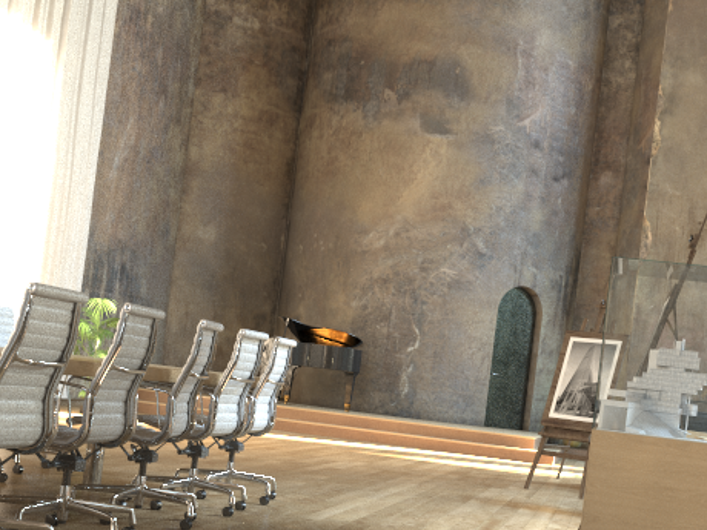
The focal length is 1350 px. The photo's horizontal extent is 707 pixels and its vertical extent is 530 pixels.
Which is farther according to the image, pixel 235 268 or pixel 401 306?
pixel 235 268

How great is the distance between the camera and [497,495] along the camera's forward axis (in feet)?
36.8

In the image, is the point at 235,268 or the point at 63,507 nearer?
the point at 63,507

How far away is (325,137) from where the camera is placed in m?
22.3

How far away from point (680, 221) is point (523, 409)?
811 cm

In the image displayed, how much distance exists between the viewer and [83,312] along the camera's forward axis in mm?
18684

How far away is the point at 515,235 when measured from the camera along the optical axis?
841 inches

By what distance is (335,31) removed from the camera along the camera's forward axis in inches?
887

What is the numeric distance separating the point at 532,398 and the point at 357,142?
4.98 metres

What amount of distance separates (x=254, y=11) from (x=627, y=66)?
629 cm

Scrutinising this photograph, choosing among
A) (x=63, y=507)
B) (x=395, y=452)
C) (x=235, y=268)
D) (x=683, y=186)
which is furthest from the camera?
(x=235, y=268)

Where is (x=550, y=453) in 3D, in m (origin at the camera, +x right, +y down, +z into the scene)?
(1.84, 1.76, 12.45)

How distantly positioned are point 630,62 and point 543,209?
10.4 feet

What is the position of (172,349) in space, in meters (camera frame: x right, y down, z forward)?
(-2.94, 1.39, 22.04)

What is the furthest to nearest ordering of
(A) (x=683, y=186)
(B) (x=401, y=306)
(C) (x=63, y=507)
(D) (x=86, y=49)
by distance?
(B) (x=401, y=306) > (D) (x=86, y=49) > (A) (x=683, y=186) > (C) (x=63, y=507)

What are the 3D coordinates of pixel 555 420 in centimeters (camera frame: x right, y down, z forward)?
(189, 145, 1253)

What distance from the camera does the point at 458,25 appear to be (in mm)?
21412

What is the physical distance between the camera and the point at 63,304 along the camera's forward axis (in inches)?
196

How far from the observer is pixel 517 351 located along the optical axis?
21594 mm

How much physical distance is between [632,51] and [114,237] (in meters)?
9.28

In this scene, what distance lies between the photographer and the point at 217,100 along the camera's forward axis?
2248 cm

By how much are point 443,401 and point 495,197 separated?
331 cm

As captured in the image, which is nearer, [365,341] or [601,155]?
[365,341]
